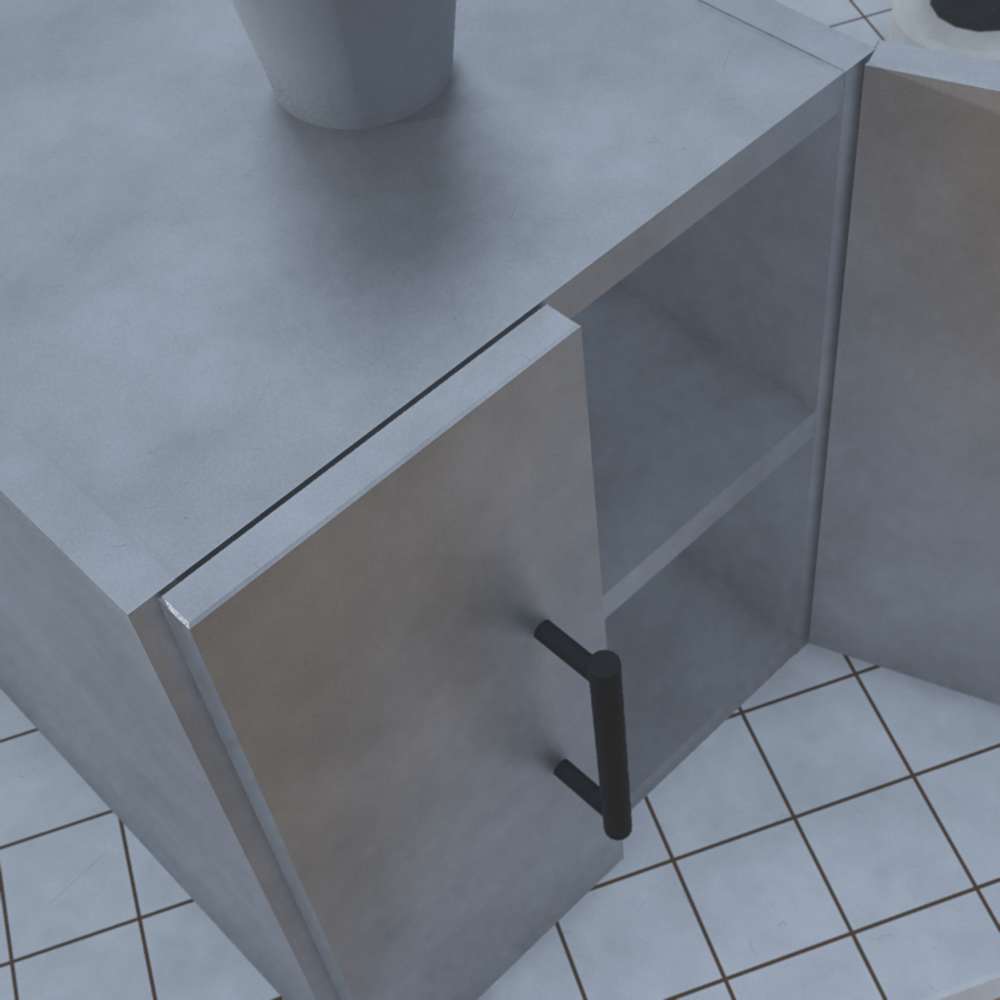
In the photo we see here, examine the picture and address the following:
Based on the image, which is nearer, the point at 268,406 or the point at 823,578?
the point at 268,406

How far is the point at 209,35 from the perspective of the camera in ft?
1.851

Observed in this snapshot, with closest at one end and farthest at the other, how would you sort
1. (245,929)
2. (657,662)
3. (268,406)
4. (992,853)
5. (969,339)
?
(268,406) → (969,339) → (245,929) → (992,853) → (657,662)

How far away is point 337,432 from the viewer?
1.448 ft

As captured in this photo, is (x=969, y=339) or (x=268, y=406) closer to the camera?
(x=268, y=406)

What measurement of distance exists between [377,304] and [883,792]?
15.33 inches

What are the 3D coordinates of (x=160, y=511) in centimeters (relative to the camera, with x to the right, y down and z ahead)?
(-9.1, 0.3, 43.0)

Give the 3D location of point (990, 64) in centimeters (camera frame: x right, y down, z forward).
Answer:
(15.7, -14.0, 51.3)

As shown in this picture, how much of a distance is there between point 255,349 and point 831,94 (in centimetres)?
20.6

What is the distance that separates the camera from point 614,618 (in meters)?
0.791

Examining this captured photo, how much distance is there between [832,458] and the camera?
674mm

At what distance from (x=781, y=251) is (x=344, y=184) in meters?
0.180

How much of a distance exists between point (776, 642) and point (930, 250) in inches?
10.25

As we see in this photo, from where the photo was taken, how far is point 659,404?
25.83 inches

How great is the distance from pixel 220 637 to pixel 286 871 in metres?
0.143

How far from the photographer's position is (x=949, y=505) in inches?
26.14

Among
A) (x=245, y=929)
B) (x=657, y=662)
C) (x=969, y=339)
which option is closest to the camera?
(x=969, y=339)

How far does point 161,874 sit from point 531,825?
8.29 inches

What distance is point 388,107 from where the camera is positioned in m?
0.518

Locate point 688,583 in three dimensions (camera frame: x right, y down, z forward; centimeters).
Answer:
(9.4, 4.2, 80.0)

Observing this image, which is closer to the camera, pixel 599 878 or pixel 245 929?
pixel 245 929

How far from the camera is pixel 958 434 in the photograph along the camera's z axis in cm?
63.0

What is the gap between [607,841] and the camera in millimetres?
699
